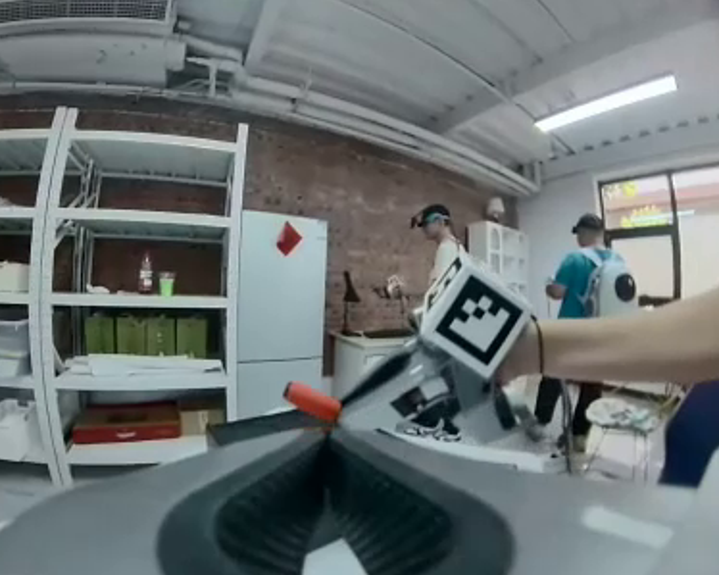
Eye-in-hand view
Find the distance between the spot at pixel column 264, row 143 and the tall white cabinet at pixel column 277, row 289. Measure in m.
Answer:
1.39
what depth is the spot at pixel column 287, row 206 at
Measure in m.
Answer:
2.31
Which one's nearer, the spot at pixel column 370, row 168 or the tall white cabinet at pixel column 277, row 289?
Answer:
tall white cabinet at pixel column 277, row 289
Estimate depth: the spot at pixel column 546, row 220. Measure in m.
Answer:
3.84
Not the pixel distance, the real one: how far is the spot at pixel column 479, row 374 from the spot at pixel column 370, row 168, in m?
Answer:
2.81
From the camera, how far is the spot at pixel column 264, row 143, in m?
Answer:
2.19
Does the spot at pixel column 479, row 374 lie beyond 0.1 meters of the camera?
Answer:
Yes.
